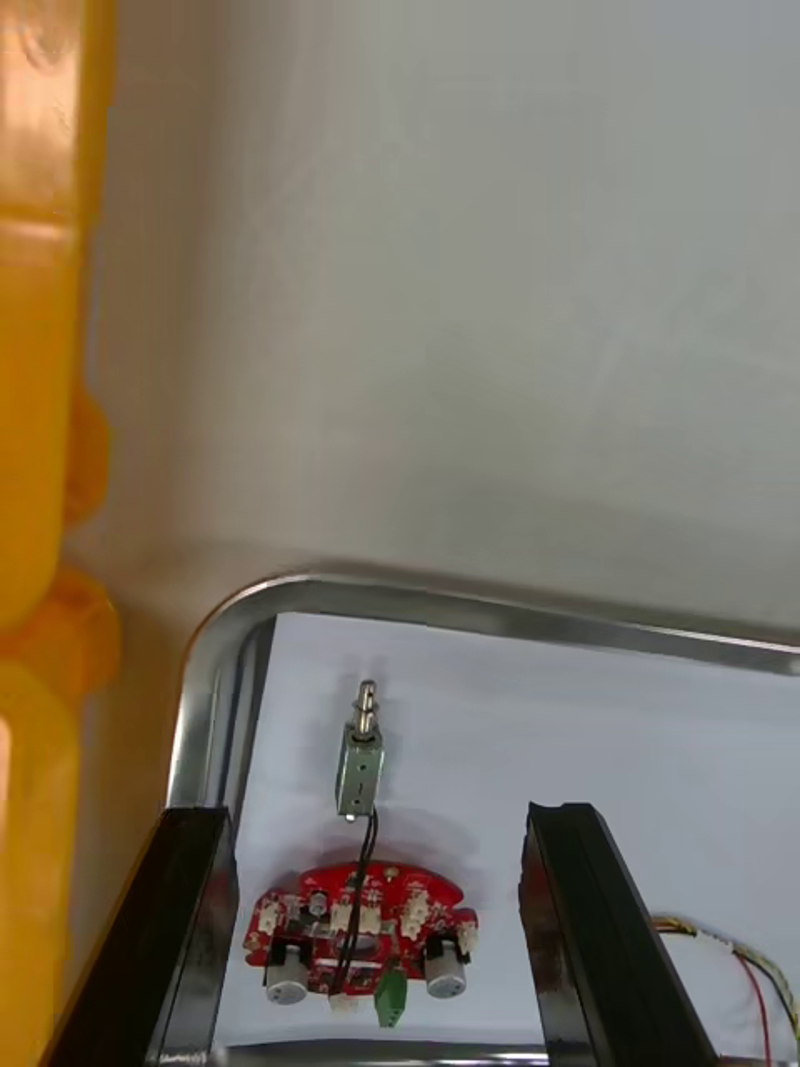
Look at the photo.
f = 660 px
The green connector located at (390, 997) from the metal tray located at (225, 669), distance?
176 mm.
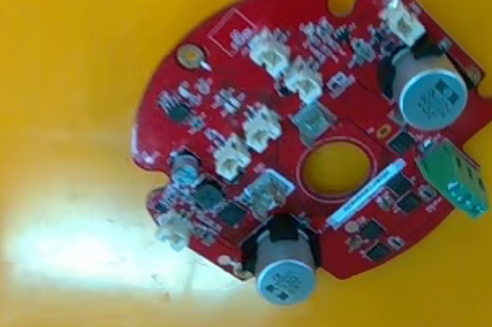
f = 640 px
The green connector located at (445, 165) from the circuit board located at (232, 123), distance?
55 mm.
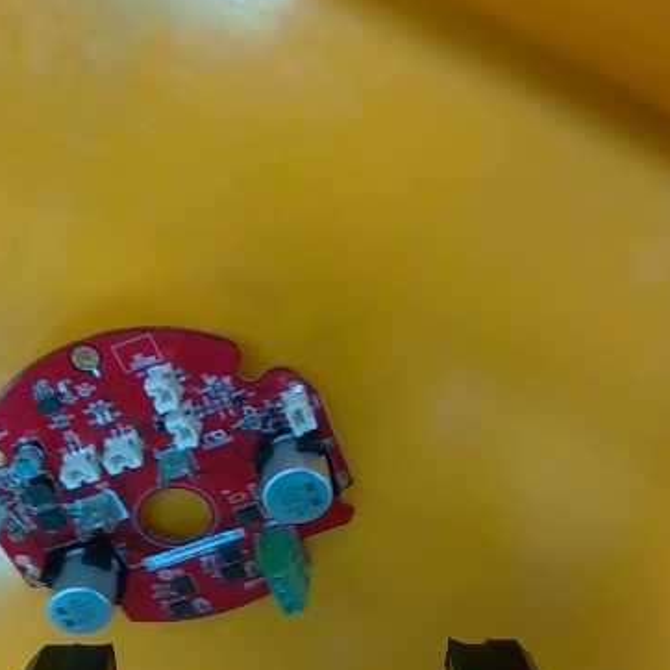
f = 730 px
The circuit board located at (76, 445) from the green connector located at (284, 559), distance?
59 mm.
